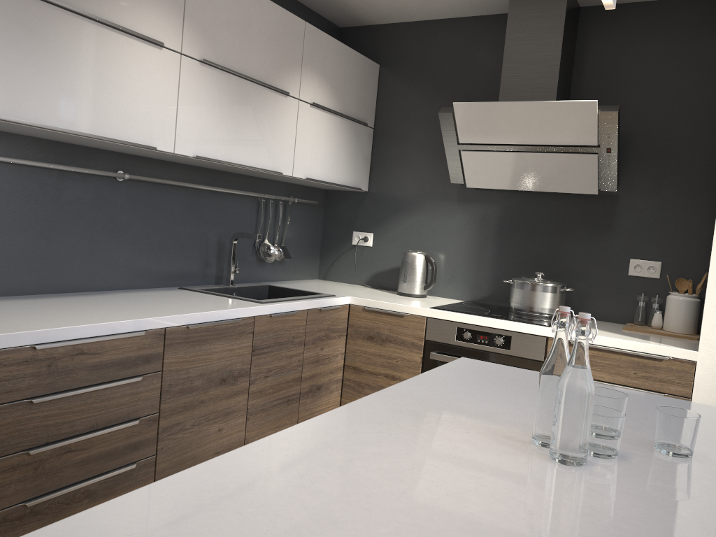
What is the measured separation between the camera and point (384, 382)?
10.6 feet

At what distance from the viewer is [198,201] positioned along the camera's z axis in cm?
310

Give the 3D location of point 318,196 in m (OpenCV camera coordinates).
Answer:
(-0.26, -0.47, 4.04)

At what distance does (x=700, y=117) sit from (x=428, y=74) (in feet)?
4.92

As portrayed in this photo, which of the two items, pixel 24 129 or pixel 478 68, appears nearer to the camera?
pixel 24 129

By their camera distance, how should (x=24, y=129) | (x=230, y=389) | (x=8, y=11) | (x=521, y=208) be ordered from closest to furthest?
1. (x=8, y=11)
2. (x=24, y=129)
3. (x=230, y=389)
4. (x=521, y=208)

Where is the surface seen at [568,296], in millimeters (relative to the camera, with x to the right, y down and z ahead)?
(1137, 153, 3356)

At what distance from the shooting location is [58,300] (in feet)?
7.63

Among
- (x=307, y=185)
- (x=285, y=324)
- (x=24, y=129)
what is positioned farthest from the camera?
(x=307, y=185)

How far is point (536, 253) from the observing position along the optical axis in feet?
11.3

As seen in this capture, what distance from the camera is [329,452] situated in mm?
1041

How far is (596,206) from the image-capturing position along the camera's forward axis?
3.28 metres

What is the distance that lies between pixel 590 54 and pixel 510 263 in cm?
119

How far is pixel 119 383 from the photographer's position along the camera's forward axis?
203cm

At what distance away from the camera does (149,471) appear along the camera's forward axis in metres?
2.21

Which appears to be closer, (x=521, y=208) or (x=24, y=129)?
(x=24, y=129)

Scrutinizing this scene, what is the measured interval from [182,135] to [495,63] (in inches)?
75.2

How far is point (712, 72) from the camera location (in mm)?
3010

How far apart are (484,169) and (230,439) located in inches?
76.6

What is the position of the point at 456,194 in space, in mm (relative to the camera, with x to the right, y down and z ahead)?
(584, -435, 3658)

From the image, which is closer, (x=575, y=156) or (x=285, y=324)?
(x=285, y=324)

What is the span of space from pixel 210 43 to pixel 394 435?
6.72 ft

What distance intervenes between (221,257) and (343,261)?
98 centimetres
